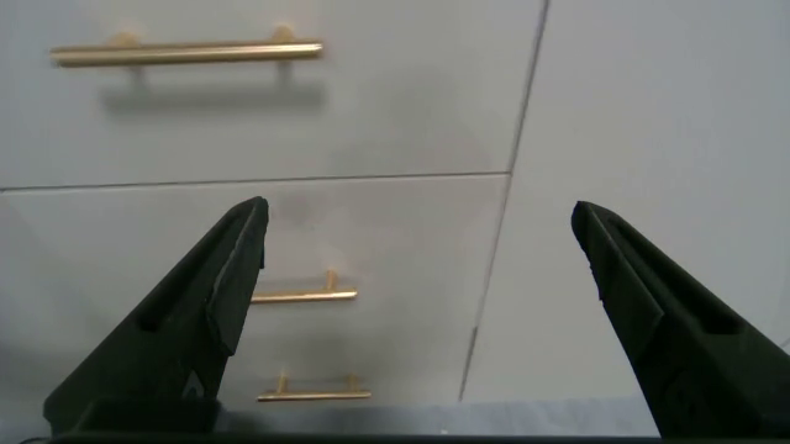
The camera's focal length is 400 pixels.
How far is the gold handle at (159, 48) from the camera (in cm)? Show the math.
True span ≈ 14.2 cm
Opposite edges: (51, 53), (321, 42)
Span in the image = √((321 - 51)² + (53 - 42)²) = 270 px
Distance from the camera = focal length · true span / span in the image = 400 · 14.2 / 270 = 21.0 cm
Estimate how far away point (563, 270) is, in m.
0.43
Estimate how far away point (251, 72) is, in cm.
25.1
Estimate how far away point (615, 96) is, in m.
0.29
